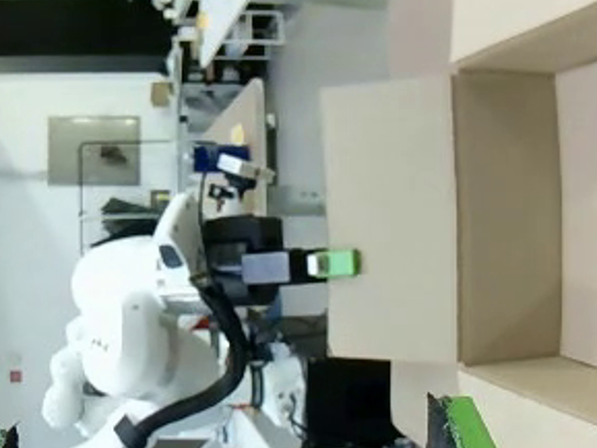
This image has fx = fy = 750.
In camera coordinates, point (108, 151) has a depth of 5.52 m.
In camera coordinates, point (595, 393) has a depth of 0.49 m.
In camera coordinates, point (370, 137) has a depth of 0.66 m.
In camera coordinates, point (364, 250) has a depth of 0.67 m.
In camera coordinates, point (58, 298) has a depth of 5.45 m.
